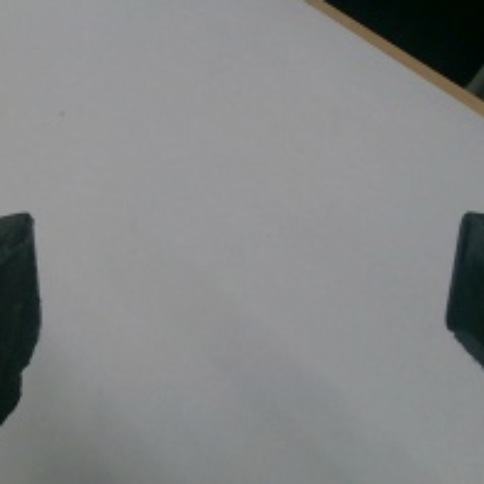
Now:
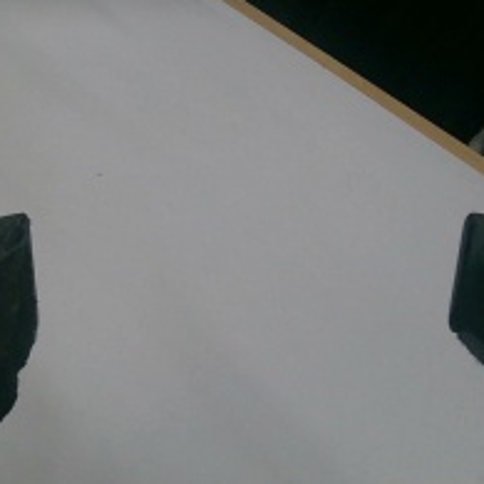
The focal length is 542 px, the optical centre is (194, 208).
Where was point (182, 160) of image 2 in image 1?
[163, 101]
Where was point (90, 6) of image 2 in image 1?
out of view
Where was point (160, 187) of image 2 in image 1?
[139, 130]
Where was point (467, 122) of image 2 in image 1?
[458, 73]
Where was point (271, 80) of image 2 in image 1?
[258, 20]
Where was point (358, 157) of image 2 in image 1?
[352, 98]
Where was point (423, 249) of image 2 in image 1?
[422, 191]
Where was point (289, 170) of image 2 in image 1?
[279, 111]
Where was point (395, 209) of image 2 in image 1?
[393, 151]
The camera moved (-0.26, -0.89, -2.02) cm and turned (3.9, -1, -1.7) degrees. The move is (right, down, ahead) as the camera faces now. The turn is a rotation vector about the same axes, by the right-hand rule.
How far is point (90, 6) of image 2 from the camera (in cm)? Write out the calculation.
In image 1: out of view, so can't triangulate
Estimated depth ≈ 41.0 cm
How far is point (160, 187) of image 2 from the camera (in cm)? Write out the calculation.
In image 1: (139, 130)
Lens distortion: small
Corrected for the turn = (139, 130) rotated by (-3.9, 1, 1.7) degrees = (151, 166)
Disparity in y = 166 − 187 = -21 px
Pixels from centre = 166 − 208 = -42 px
Depth = (focal length × move down − pixels from centre × move ahead) ÷ disparity = (542 × (-0.89) − (-42) × (-2.02)) ÷ (-21) = (-482.38 − 84.84) ÷ (-21) = -567.22 ÷ (-21) = 27.0 cm
